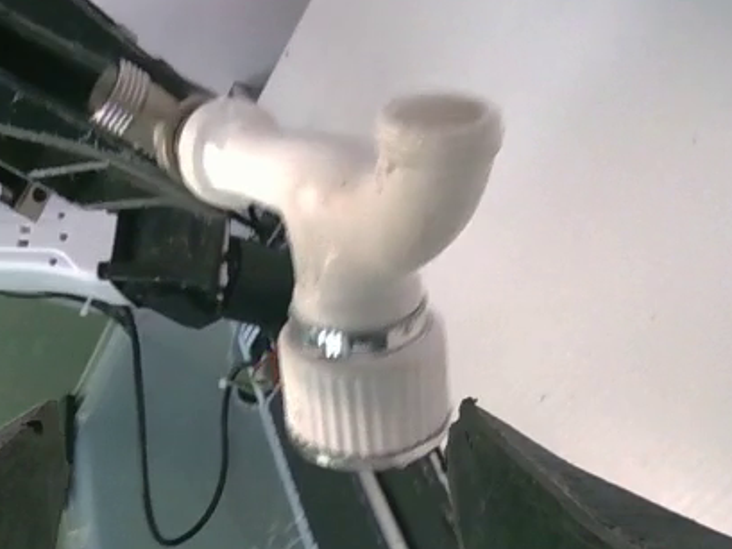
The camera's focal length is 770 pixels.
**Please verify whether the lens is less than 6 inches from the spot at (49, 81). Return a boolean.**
False

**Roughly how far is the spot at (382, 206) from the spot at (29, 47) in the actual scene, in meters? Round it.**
0.15

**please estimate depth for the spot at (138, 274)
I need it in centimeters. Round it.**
49

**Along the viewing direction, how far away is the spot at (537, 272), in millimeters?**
420

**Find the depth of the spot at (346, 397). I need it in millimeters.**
161

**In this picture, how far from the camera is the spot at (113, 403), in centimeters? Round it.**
88

